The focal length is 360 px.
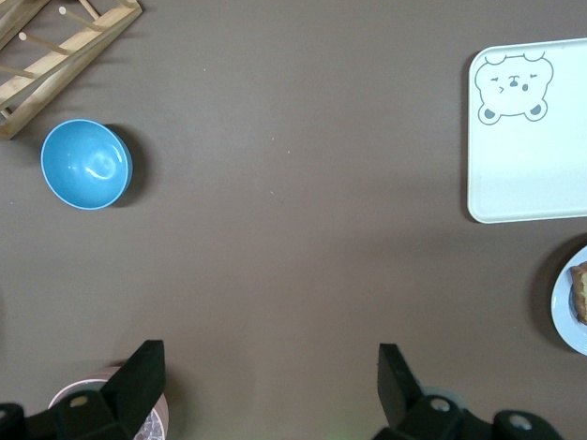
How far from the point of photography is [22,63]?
0.58m

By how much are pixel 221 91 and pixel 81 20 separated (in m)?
0.20

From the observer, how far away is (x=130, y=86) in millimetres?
580

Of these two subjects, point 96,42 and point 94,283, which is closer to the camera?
point 96,42

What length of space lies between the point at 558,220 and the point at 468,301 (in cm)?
19.6

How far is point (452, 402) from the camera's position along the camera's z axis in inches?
4.06

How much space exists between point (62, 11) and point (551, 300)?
83.3 cm

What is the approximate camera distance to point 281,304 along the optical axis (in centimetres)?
63.3

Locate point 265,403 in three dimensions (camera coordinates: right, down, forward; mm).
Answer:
(-51, 343, 667)

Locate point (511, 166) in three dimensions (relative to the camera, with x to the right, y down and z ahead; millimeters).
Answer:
(348, -86, 576)

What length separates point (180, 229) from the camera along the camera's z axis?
0.62m

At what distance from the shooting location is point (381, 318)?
630 mm

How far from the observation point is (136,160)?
599 millimetres

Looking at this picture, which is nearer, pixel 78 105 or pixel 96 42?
pixel 96 42

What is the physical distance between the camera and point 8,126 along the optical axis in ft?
1.88

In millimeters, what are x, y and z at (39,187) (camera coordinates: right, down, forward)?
(-430, -55, 613)

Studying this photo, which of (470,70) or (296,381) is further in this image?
(296,381)

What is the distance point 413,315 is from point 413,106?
35.1 centimetres

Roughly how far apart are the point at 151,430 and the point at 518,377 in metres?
0.65

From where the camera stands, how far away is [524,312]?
0.62 meters

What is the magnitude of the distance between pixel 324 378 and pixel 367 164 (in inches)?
15.32
